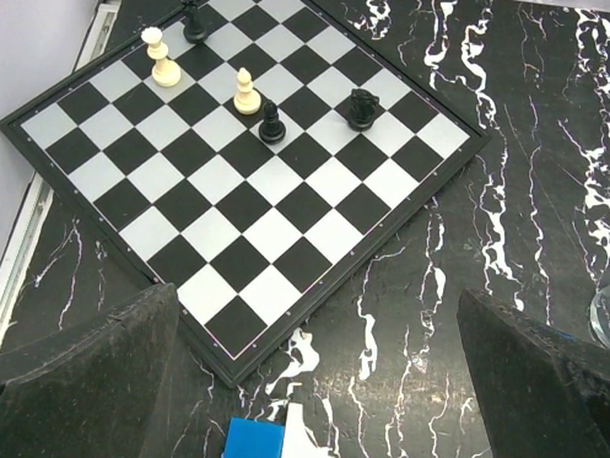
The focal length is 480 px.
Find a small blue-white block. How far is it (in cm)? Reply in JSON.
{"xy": [277, 451], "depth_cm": 32.5}
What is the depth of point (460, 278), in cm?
41.2
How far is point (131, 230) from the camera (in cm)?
39.2
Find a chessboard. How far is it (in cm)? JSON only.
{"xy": [247, 150], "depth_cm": 42.3}
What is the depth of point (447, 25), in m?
0.515
